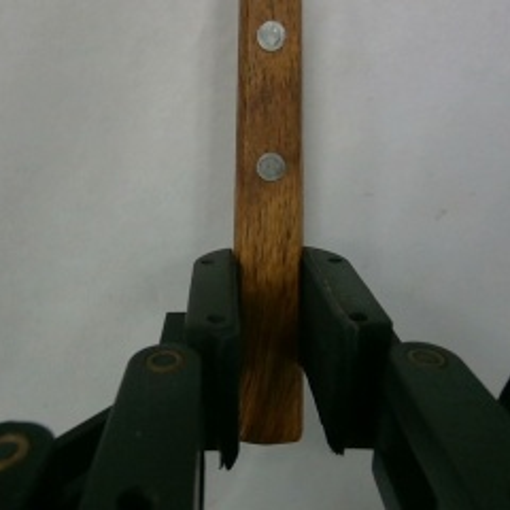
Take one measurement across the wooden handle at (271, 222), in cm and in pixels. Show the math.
Real size ≈ 1.2 cm
Edge pixels: (236, 222), (300, 222)
Apparent size = 300 - 236 = 64 px
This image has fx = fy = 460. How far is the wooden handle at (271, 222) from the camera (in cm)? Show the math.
Distance from the camera = focal length × real size / apparent size = 460 × 1.2 / 64 = 8.6 cm
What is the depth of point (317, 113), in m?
0.112
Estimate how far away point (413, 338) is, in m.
0.115
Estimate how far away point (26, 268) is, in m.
0.116
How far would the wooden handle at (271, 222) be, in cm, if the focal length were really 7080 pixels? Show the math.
Distance from the camera = focal length × real size / apparent size = 7080 × 1.2 / 64 = 132.8 cm
